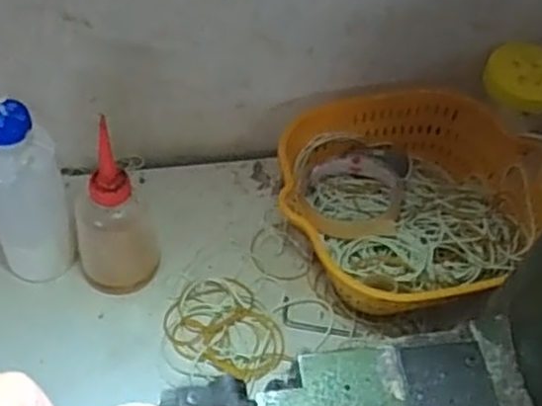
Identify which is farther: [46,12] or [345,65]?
[345,65]

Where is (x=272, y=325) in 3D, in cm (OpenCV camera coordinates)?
(0.1, 9.9, 59.4)

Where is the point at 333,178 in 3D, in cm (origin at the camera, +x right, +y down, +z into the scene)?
(5.3, -2.1, 62.6)

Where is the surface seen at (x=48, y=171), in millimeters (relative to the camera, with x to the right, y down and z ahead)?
(-155, -22, 512)

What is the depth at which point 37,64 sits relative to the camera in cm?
58.0

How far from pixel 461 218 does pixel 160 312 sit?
25.4 cm

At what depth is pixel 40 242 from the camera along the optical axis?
55.5cm

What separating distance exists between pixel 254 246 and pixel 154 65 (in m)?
0.17

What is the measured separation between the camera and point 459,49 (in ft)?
2.12

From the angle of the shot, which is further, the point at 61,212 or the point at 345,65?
the point at 345,65

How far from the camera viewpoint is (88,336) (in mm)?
576

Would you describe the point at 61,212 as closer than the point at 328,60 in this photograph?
Yes

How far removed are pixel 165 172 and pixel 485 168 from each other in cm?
28.9

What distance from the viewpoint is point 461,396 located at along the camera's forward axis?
0.38 m

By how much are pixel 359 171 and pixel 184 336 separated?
7.81 inches

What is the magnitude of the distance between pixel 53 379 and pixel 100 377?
3.4 cm

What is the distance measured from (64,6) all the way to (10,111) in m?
0.10

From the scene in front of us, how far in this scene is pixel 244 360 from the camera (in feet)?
1.87

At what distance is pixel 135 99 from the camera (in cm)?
62.3

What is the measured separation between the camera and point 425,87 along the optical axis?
2.179ft

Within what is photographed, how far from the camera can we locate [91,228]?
1.821 ft

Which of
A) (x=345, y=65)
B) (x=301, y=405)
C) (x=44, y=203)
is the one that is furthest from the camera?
(x=345, y=65)

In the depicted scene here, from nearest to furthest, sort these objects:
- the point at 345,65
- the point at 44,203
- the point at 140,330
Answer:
the point at 44,203
the point at 140,330
the point at 345,65
